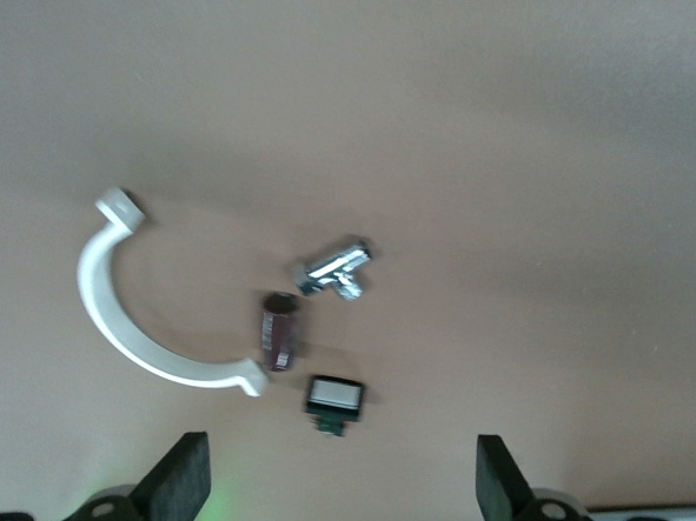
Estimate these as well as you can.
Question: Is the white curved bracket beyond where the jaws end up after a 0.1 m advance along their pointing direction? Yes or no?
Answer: Yes

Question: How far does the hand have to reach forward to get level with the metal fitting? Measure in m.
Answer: 0.170

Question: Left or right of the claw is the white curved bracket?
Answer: left

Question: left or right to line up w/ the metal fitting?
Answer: left

